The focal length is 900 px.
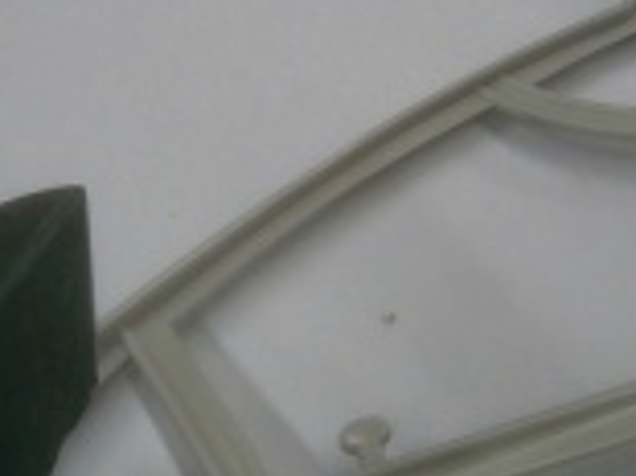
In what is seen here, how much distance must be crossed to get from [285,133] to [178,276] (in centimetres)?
5.3

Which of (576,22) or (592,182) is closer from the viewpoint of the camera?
(592,182)

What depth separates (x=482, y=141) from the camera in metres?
0.224

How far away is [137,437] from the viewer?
20.3 centimetres

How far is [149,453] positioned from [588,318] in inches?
4.01

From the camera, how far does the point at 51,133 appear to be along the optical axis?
0.245m

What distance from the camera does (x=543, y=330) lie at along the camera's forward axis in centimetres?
20.0

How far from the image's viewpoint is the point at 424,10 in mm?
246

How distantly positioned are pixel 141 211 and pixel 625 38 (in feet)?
0.434

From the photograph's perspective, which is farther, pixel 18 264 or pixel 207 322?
pixel 207 322

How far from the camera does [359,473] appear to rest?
0.170 m

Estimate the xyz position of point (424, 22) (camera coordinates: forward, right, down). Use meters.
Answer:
(0.244, 0.030, -0.060)

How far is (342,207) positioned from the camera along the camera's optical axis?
22.1cm

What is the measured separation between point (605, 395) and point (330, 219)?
7.6 cm

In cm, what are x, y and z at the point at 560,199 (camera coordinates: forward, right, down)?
(21.4, 5.8, -1.0)

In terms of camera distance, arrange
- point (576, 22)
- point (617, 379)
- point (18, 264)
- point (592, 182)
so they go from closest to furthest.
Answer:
point (18, 264) < point (617, 379) < point (592, 182) < point (576, 22)

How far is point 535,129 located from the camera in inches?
8.80

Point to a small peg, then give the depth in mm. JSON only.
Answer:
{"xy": [367, 432], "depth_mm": 192}
